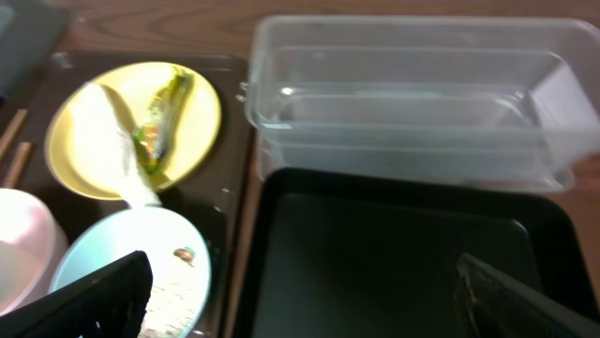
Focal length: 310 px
tool tip to the yellow plate @ x=136, y=80	0.38 metres.
remaining stroke from fingertips to the black tray @ x=363, y=238	0.17 metres.
the black tray @ x=363, y=238 side-to-side offset from the jaws	0.06 metres right.
